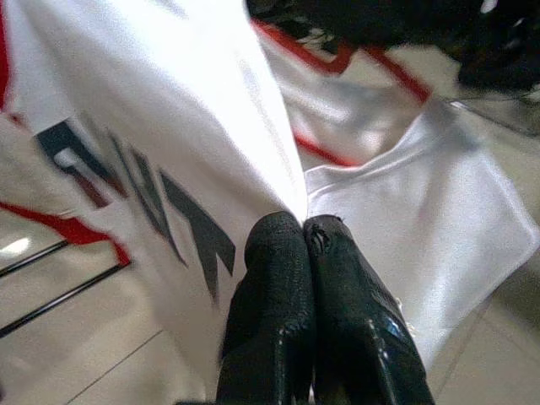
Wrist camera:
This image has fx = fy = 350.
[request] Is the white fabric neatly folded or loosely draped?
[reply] The white fabric is loosely draped, not neatly folded.
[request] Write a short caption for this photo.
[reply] A black gripper pinches a white garment with red trim above a tiled floor.
[request] between the point at 148,344 and the white shirt located at 212,126 which is further from camera
[reply] point at 148,344
[request] Kindly provide the distance between the point at 292,298 and the white shirt located at 212,126. Measure in mm. Just the number.
[reply] 60
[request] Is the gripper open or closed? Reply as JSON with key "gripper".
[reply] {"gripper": "closed"}
